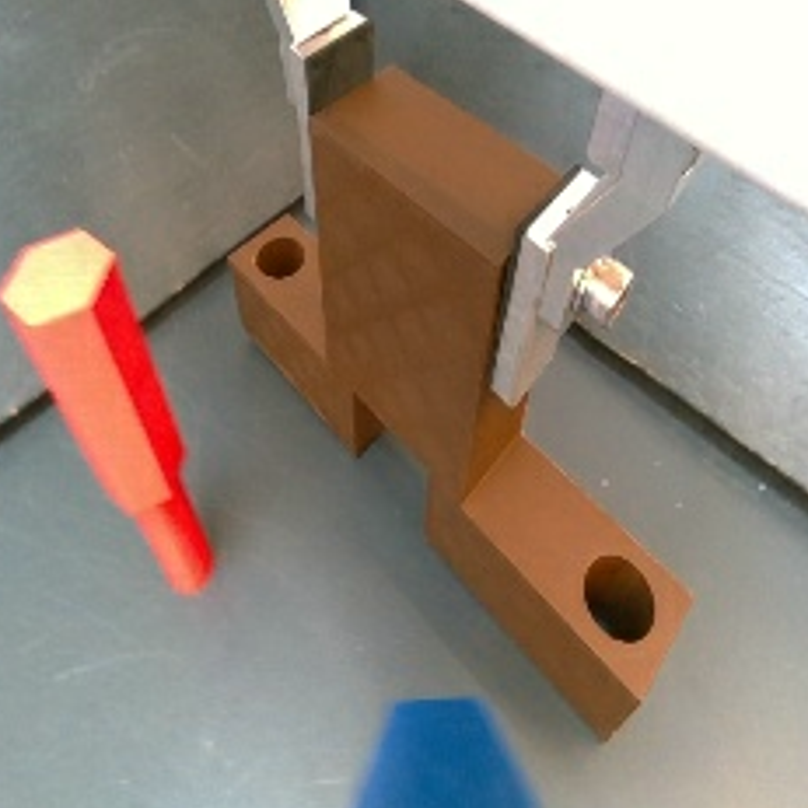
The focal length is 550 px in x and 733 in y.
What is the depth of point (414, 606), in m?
0.181
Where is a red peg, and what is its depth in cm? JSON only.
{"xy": [68, 302], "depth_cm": 11.0}
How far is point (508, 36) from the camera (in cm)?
25.5
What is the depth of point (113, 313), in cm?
11.8
